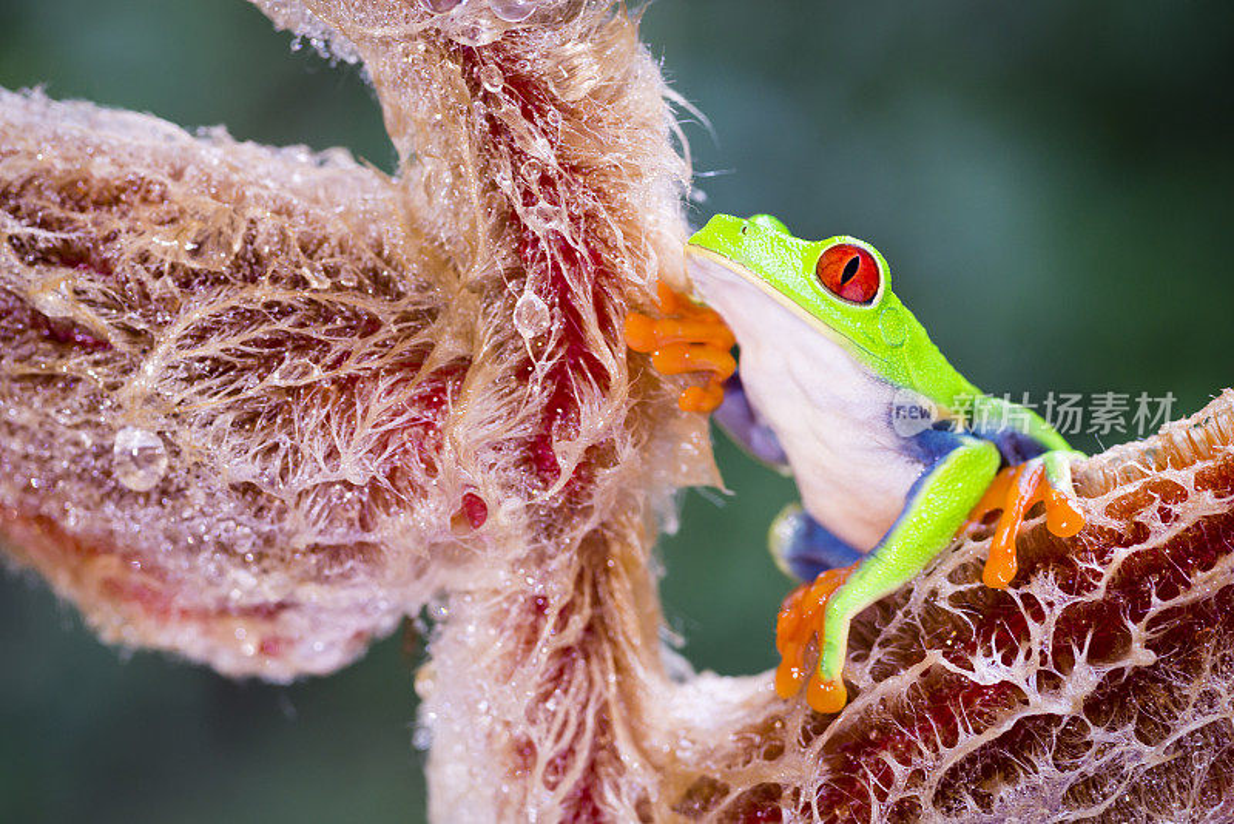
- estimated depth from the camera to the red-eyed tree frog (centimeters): 13
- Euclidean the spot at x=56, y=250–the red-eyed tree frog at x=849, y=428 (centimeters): 7
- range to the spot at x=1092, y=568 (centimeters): 12
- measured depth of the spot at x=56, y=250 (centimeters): 12
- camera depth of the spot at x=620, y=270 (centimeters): 12
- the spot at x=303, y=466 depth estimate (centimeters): 12
